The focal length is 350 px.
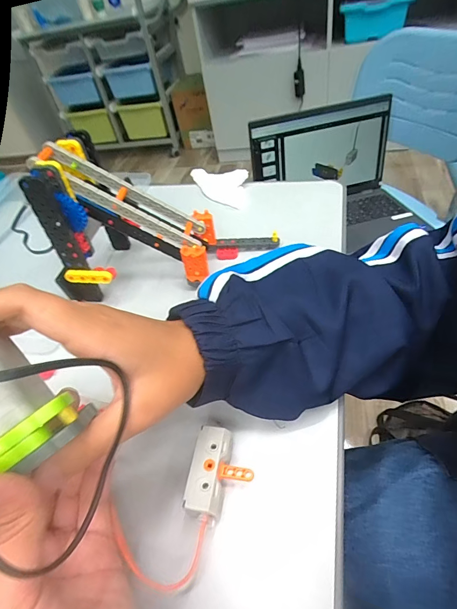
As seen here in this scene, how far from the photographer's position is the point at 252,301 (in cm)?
23.5

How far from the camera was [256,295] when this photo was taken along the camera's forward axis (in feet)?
0.79

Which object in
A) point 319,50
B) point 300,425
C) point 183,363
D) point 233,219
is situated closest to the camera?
point 183,363

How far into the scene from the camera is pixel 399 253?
11.35 inches

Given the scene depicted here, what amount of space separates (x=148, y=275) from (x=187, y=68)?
219.4 centimetres

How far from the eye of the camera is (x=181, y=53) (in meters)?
2.10

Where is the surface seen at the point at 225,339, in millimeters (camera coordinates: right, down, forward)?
(-2, 22, 222)

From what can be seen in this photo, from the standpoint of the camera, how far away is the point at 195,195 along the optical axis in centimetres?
53.3

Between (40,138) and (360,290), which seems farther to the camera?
(40,138)

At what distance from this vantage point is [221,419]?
281 millimetres

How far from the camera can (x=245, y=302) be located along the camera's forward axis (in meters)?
0.23

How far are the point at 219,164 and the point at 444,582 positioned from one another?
1.99 metres

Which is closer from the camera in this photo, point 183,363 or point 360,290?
point 183,363

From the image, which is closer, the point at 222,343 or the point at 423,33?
the point at 222,343

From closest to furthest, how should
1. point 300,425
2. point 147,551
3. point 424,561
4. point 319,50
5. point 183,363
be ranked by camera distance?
1. point 183,363
2. point 147,551
3. point 300,425
4. point 424,561
5. point 319,50

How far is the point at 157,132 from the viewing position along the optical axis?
205.2 centimetres

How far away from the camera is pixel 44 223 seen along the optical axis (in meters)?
0.32

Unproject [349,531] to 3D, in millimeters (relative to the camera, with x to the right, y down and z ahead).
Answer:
(114, 216, 330)

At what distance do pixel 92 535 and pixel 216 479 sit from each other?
78mm

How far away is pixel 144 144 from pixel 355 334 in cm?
222.7

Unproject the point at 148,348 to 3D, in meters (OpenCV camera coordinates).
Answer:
(-0.044, 0.024, 0.190)

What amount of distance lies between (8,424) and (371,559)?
33.6 centimetres

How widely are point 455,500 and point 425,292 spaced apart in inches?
7.86
